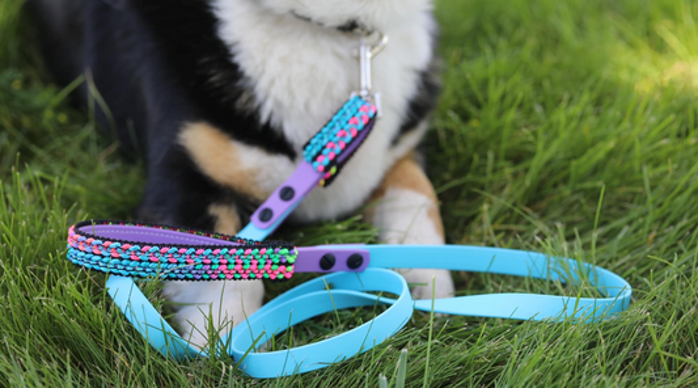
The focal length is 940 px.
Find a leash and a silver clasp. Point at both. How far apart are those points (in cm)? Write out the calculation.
Leash: pixel (330, 261), depth ~ 76.1 cm
Silver clasp: pixel (366, 64), depth ~ 81.5 cm
Offset across the image ~ 16.9 cm
Depth offset = 81.5 - 76.1 = 5.4 cm
Straight-line distance = sqrt(offset across the image**2 + depth offset**2) = sqrt(16.9**2 + 5.4**2) = 17.7 cm
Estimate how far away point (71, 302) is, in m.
0.688
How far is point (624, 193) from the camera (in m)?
0.933
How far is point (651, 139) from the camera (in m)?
0.966
